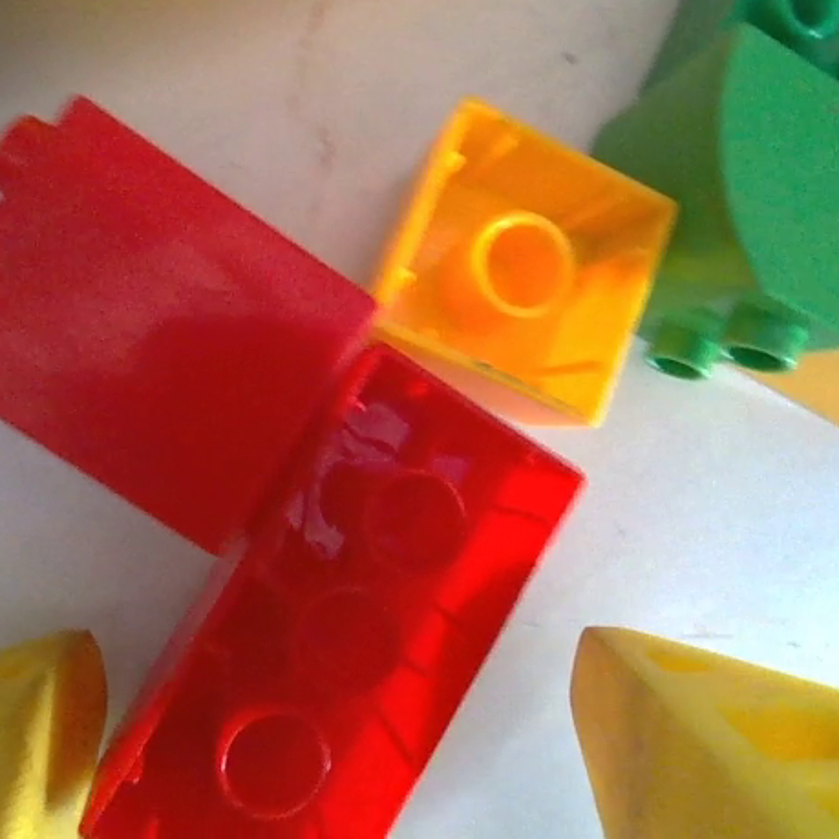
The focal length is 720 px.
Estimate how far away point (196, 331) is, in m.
0.073
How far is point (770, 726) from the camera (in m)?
0.070
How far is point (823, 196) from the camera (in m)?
0.086
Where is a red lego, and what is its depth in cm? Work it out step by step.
Pixel: (295, 710)
Edge pixels: (216, 579), (451, 717)
Span in the image = √((451 − 216)² + (717 − 579)²) = 273 px
True span ≈ 3.3 cm
Depth = focal length × true span / span in the image = 720 × 3.3 / 273 = 8.7 cm
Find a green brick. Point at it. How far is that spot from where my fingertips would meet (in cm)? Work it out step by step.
Where the fingertips would meet: at (338, 666), depth ≈ 9.4 cm
Green brick: at (783, 167), depth ≈ 8.6 cm
Forward = object depth − fingertip depth = 8.6 − 9.4 = -0.8 cm
Right of the fingertips ≈ 5.3 cm
Down from the fingertips ≈ -6.3 cm
Distance = √(forward² + right² + down²) = √((-0.8)² + 5.3² + (-6.3)²) = 8.3 cm
